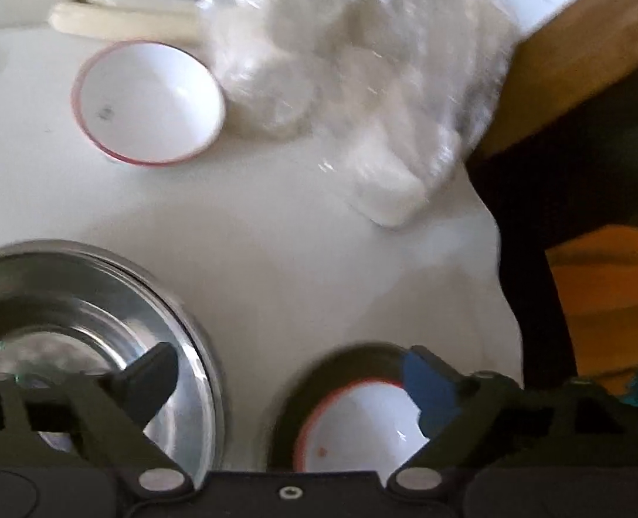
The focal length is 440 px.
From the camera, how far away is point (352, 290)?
0.305m

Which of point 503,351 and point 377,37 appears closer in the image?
point 377,37

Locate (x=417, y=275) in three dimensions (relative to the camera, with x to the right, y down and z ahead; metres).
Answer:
(0.077, 0.013, 0.338)

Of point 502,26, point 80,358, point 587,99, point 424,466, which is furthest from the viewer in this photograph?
point 587,99

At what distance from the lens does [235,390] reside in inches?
9.54

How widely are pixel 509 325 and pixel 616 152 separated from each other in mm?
300

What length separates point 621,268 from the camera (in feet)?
1.644

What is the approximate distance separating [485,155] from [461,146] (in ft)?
0.491

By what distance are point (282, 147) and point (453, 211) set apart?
16.7 cm

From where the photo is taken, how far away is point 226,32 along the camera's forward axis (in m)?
0.232

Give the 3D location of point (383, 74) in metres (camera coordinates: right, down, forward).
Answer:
(0.039, -0.109, 0.241)

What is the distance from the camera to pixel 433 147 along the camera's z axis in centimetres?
26.0

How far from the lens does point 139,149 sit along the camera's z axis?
0.825 ft

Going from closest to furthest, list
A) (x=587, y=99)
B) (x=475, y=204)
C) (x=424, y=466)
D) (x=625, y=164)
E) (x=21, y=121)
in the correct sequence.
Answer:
(x=424, y=466), (x=21, y=121), (x=587, y=99), (x=475, y=204), (x=625, y=164)

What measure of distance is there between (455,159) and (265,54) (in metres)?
0.139

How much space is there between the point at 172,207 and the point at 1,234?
0.107 metres

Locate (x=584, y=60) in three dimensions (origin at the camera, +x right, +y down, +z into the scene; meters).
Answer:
(0.231, -0.167, 0.296)

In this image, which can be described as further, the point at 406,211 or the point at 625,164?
the point at 625,164

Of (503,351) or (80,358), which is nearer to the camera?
(80,358)

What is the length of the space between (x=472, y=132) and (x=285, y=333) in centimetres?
18.7

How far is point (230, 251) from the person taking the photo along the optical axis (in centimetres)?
26.8

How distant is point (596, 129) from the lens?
393mm

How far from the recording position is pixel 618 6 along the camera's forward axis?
0.825 ft
